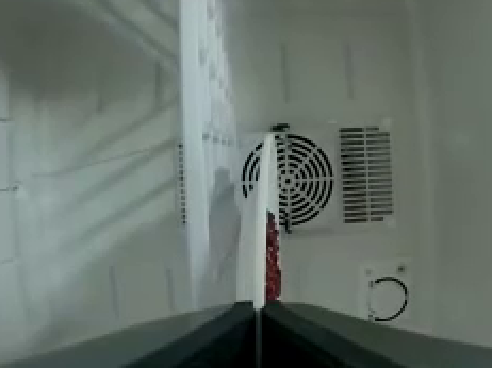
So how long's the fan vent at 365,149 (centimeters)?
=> 8.4 centimeters
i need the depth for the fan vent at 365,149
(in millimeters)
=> 274 millimeters
